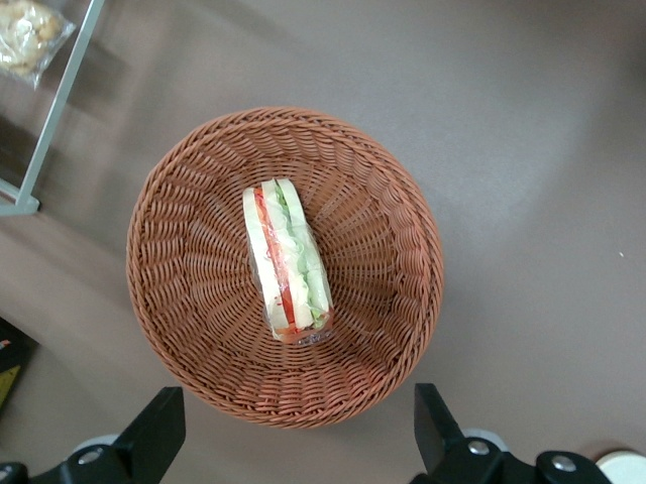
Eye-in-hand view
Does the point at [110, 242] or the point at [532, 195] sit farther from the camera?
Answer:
point at [110, 242]
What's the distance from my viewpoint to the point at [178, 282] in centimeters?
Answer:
40.9
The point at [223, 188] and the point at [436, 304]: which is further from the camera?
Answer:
point at [223, 188]
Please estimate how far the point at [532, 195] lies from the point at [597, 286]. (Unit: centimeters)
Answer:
10.7
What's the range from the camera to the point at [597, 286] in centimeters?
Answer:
36.7
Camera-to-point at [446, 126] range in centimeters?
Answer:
36.7
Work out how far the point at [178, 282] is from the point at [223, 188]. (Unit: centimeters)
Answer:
11.1
